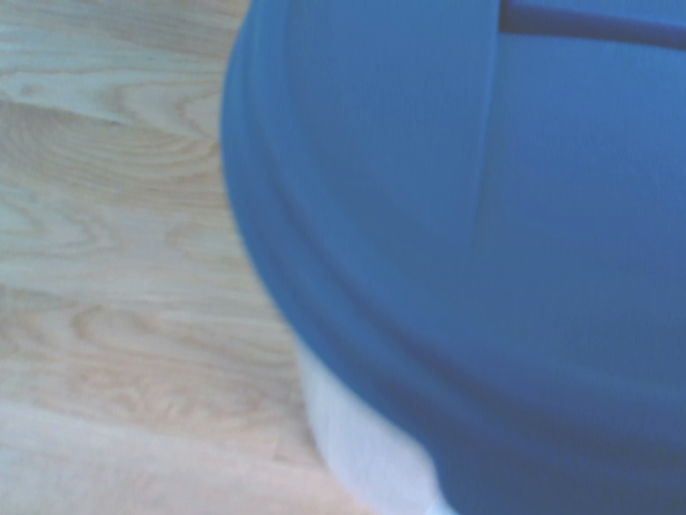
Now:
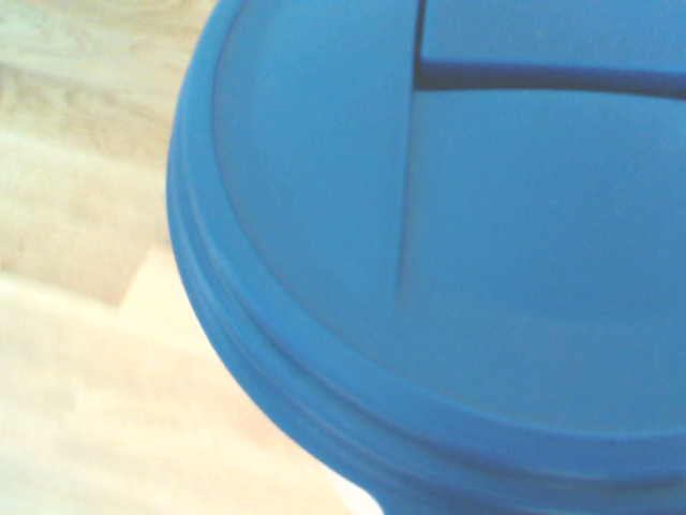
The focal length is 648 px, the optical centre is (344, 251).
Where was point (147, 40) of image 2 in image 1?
[191, 228]
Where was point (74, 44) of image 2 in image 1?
[81, 245]
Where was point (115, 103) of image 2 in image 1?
[153, 335]
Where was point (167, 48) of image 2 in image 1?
[223, 238]
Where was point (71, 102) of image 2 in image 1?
[84, 340]
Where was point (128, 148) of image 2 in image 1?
[180, 410]
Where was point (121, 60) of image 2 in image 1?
[156, 264]
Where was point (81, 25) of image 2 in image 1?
[90, 214]
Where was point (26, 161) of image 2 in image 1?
[19, 452]
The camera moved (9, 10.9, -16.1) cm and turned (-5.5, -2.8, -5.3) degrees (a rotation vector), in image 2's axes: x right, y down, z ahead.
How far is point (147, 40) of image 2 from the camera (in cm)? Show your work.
Match in image 1: (191, 228)
Lens distortion: small
With the camera's turn undone = (191, 228) rotated by (5.5, 2.8, 5.3) degrees = (228, 153)
Parallax in y = 153 - 40 = 113 px
Pixels from centre = 153 - 251 = -98 px
Depth = (focal length * move down - pixels from centre * move ahead) / parallax = (648 * 10.9 - (-98) * (-16.1)) / 113 = (7063.2 - 1577.8) / 113 = 5485.4 / 113 = 48.5 cm
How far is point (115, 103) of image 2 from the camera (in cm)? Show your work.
Match in image 1: (153, 335)
Lens distortion: small
With the camera's turn undone = (153, 335) rotated by (5.5, 2.8, 5.3) degrees = (184, 256)
Parallax in y = 256 - 103 = 153 px
Pixels from centre = 256 - 251 = 5 px
Depth = (focal length * move down - pixels from centre * move ahead) / parallax = (648 * 10.9 - 5 * (-16.1)) / 153 = (7063.2 - (-80.5)) / 153 = 7143.7 / 153 = 46.7 cm
